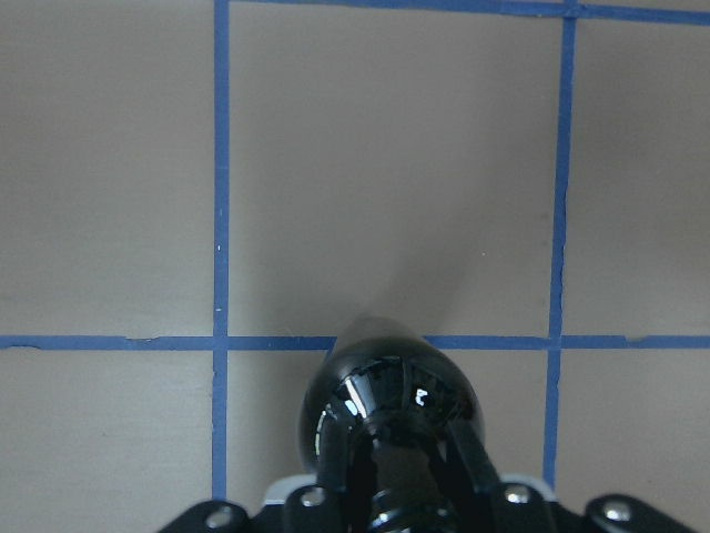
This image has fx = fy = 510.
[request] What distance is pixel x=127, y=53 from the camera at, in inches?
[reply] 13.6in
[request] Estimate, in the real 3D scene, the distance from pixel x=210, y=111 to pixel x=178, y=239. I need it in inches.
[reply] 3.6in
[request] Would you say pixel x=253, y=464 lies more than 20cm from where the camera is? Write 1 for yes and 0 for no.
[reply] 1
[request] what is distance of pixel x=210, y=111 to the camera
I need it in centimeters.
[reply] 35.2cm
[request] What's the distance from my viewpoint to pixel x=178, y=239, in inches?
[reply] 14.0in
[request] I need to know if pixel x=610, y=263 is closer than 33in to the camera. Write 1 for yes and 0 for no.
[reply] 1
